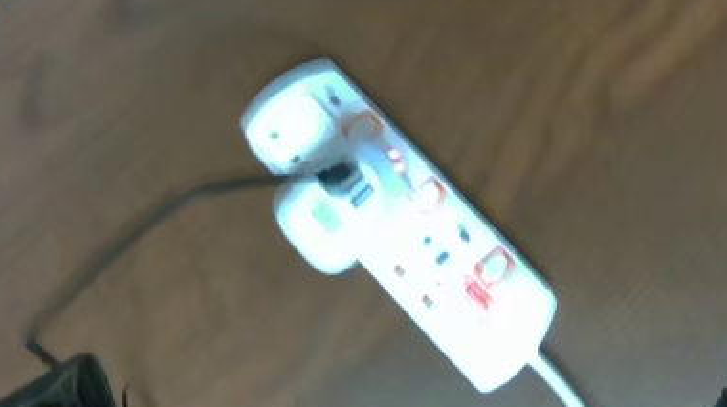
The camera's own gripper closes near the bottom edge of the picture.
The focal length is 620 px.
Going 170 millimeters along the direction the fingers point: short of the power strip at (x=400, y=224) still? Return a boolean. True
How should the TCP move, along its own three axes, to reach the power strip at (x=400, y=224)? Left by 3 millimeters, down by 104 millimeters and forward by 232 millimeters
